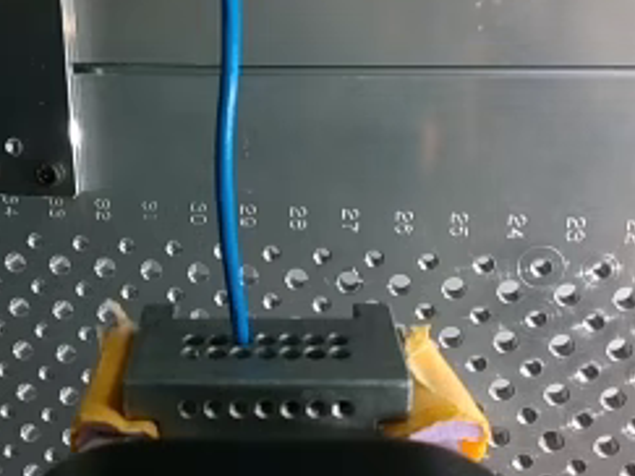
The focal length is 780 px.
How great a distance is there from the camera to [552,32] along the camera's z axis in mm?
275

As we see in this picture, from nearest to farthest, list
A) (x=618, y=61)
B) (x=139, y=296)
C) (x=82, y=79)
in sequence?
(x=618, y=61)
(x=82, y=79)
(x=139, y=296)

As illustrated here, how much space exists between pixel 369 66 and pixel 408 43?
0.051 feet

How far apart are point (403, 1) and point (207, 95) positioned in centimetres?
7.8

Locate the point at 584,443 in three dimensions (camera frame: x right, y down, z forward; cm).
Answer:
(10.2, 7.9, 31.4)

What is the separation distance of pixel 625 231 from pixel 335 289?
106 millimetres

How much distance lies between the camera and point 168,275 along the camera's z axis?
12.44 inches

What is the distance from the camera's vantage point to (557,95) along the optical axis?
0.921 feet

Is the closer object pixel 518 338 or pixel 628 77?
pixel 628 77

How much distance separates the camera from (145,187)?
0.307 meters

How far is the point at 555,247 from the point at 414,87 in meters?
0.078

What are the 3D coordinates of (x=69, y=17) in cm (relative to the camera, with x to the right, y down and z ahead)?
(-9.3, -8.3, 29.1)

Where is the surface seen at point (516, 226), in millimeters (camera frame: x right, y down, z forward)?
(72, -4, 294)

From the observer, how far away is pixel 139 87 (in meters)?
0.297

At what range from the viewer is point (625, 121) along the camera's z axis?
0.920 ft

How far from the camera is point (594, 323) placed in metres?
0.302

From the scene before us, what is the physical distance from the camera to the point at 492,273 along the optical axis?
0.984 feet

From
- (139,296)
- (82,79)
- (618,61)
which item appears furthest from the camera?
(139,296)

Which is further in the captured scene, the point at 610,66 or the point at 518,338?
the point at 518,338

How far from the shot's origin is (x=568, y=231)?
0.293 m

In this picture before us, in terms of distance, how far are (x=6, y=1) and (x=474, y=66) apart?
17.4 cm

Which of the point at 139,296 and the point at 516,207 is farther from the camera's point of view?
the point at 139,296

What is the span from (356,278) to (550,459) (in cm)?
10.4
